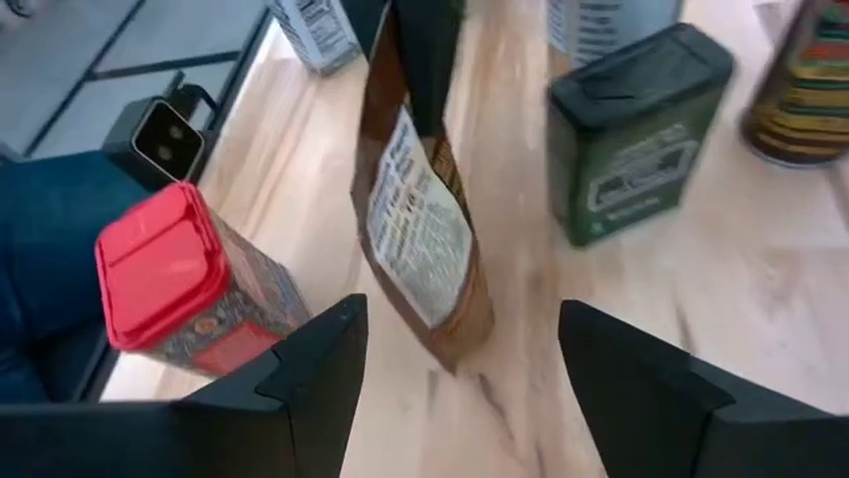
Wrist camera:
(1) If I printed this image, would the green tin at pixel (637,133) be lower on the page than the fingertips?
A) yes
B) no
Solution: B)
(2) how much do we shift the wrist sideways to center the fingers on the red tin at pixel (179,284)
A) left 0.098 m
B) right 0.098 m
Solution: A)
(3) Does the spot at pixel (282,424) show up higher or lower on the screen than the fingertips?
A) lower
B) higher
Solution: A)
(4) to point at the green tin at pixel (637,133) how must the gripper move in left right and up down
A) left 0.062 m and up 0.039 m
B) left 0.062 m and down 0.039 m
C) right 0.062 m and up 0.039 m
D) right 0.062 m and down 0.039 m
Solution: C)
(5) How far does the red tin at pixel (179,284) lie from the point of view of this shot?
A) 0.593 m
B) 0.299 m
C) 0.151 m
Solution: C)
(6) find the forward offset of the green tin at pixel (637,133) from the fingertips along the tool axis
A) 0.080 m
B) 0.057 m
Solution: B)
